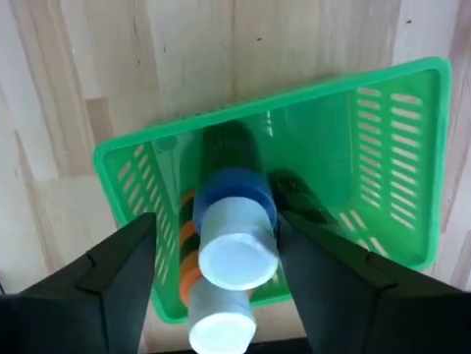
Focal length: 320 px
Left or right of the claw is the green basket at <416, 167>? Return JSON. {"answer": "right"}
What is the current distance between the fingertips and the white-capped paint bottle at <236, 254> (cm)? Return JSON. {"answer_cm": 0.9}
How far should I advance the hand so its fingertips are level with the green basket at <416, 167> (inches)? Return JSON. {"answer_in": 2.1}
